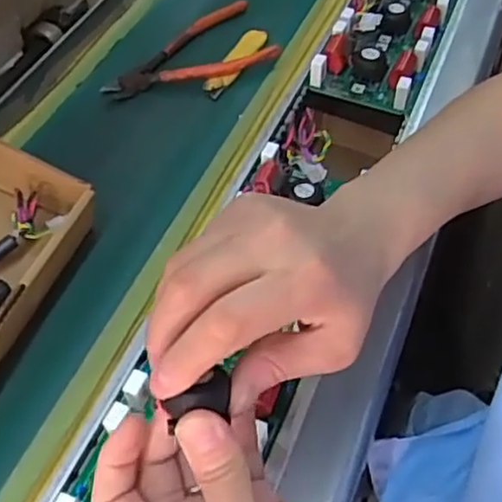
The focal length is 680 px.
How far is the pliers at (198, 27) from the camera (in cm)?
59.1
